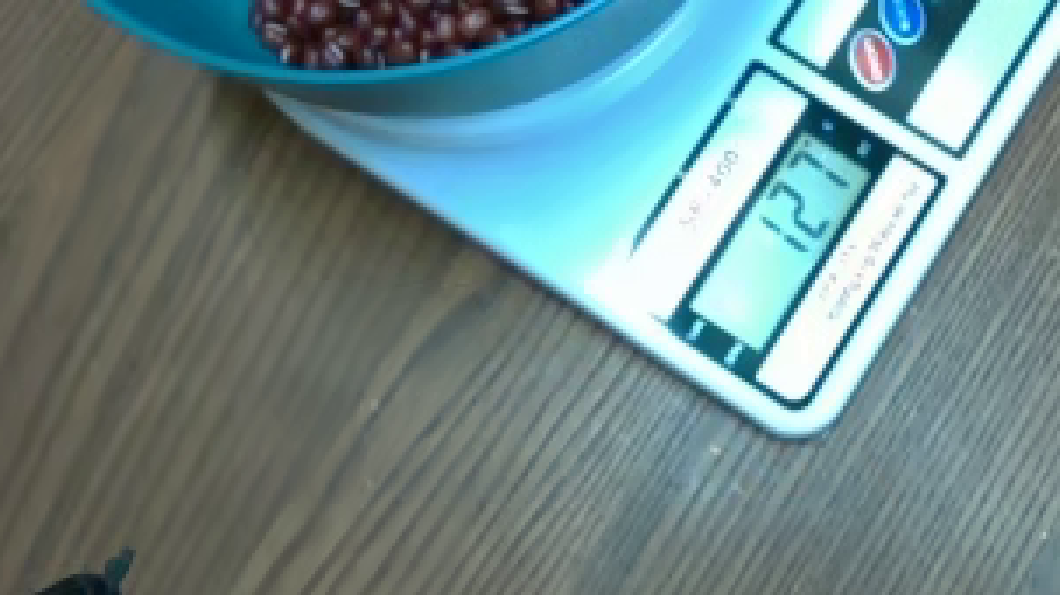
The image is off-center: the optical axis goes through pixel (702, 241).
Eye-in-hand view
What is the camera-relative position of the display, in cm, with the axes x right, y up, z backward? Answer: (1.9, 0.0, -27.4)
